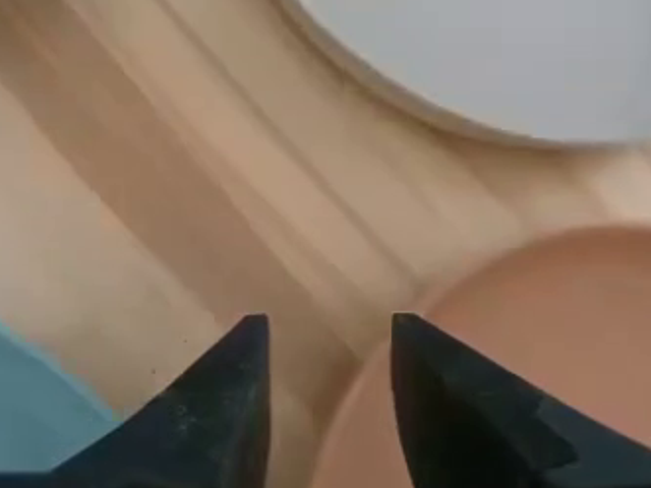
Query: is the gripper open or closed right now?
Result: the gripper is open, with a gap between its two fingers.
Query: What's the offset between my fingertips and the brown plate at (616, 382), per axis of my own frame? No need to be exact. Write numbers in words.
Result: Nine centimetres right / five centimetres down / six centimetres forward.
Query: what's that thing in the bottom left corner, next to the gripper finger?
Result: it's a blue object with a curved edge, only partly in view.
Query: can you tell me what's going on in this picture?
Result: a dark two-fingered gripper is over a light wooden surface with parts of a white, an orange-pink and a blue round-edged object in view.
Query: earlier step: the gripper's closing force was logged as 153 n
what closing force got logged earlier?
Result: 153 n
